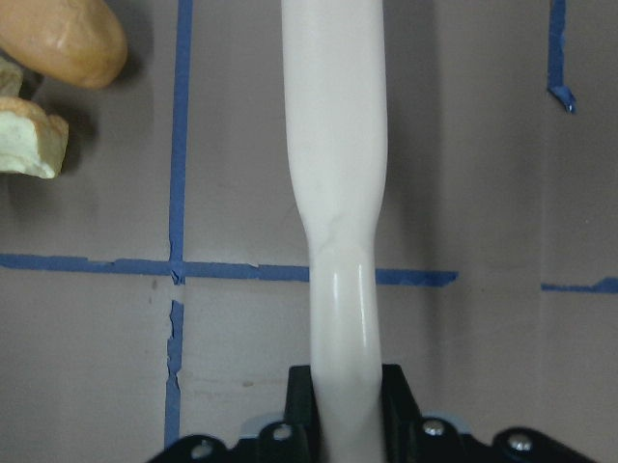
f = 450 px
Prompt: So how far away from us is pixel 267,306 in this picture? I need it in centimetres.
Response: 29.7 centimeters

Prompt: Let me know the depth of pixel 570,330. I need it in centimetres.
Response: 28.2 centimeters

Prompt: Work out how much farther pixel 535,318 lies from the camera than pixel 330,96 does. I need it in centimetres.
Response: 11.6 centimeters

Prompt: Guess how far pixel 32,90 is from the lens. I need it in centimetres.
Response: 30.9 centimeters

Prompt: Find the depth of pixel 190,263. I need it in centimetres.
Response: 30.1 centimeters

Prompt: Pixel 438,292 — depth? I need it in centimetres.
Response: 28.8 centimeters

